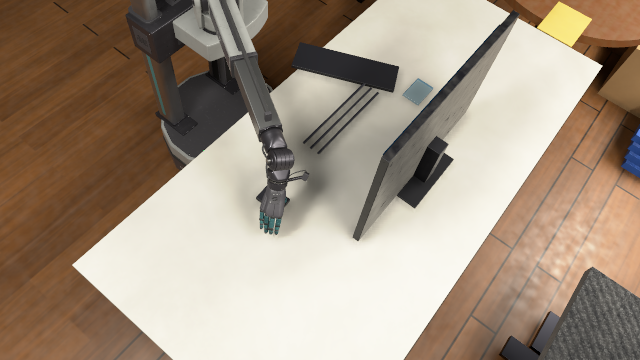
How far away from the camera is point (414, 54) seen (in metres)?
2.23

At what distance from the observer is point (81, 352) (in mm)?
2185

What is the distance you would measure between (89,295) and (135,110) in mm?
1059

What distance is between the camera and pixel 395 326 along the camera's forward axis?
162.0 cm

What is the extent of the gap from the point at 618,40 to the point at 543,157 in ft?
2.51

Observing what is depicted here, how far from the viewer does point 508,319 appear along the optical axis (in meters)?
2.43

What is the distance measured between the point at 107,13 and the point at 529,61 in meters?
2.51

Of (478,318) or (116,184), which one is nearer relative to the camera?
(478,318)

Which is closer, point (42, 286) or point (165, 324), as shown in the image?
point (165, 324)

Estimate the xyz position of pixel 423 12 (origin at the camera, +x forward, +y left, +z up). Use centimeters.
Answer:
(236.7, -48.4, 78.3)

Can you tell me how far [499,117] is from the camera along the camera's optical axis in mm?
2091

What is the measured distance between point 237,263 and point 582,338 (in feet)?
4.23

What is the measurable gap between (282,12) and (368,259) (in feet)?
7.07

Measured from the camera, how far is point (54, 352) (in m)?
2.17

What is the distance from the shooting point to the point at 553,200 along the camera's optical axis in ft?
9.16

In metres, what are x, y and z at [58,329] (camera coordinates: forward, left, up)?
(2.223, 1.148, -0.656)

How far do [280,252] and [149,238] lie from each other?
44.0cm

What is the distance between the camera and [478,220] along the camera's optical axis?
6.037ft

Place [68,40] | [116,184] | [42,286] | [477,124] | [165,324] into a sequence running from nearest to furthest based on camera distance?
1. [165,324]
2. [477,124]
3. [42,286]
4. [116,184]
5. [68,40]

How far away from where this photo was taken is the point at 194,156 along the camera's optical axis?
2.43m

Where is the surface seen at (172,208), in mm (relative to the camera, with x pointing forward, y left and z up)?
(1754, 511, -99)

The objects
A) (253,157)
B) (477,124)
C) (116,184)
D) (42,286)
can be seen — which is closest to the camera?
(253,157)
